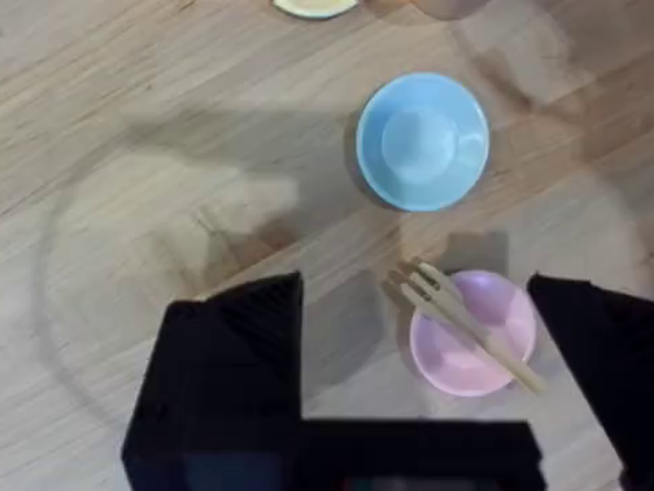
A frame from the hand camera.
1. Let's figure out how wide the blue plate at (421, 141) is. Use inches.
3.2 inches
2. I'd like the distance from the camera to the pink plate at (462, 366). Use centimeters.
31.4 centimeters
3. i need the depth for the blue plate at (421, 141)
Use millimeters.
297 millimeters
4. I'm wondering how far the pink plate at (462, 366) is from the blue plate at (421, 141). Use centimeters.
14.3 centimeters
